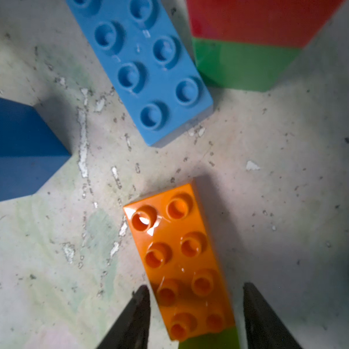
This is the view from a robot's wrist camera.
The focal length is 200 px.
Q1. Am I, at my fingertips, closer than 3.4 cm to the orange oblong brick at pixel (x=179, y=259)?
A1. yes

